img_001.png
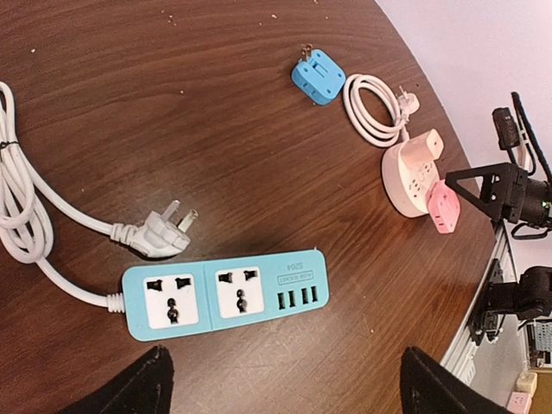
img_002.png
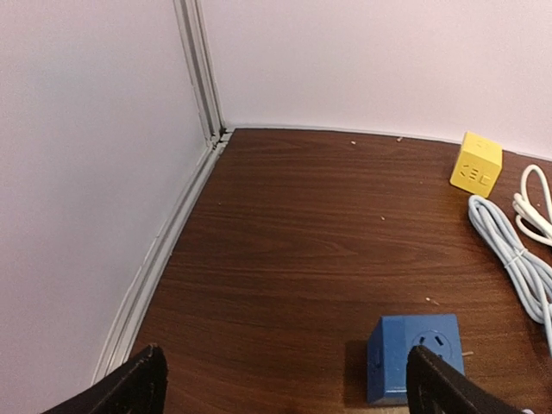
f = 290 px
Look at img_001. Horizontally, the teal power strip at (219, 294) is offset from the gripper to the left.
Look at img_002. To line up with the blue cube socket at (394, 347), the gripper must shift right.
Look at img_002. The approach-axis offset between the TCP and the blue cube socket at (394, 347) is 56mm.
